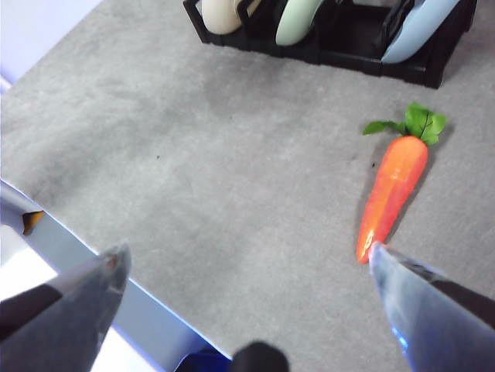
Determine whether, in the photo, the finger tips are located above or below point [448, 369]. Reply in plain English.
In the photo, the finger tips are above point [448, 369].
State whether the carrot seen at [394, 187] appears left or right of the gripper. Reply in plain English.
Confirmed: right.
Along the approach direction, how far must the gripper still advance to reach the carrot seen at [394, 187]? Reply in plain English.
Roughly 21.1 centimetres ahead of the tips.
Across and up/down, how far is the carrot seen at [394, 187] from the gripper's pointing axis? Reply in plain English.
Shift 14.1 centimetres right and 5.7 centimetres down.
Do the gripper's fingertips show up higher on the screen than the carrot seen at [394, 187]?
No.
